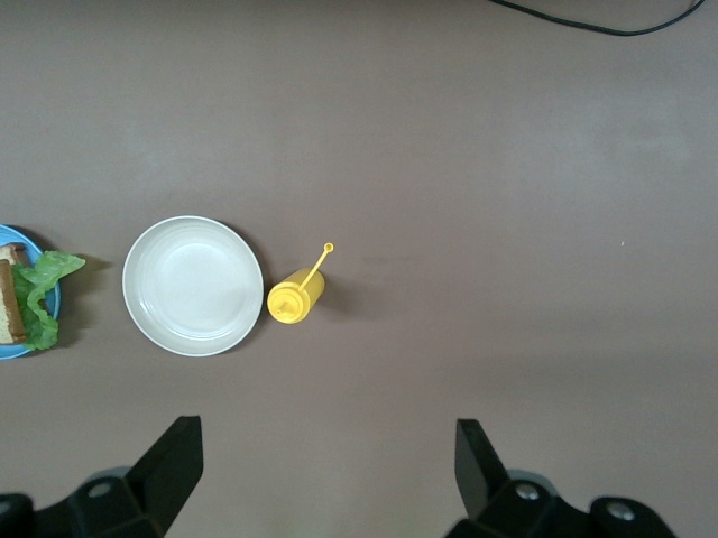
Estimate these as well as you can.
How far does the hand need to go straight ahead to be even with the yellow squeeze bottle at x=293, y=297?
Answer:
0.306 m.
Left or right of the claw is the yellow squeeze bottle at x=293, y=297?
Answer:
Left.
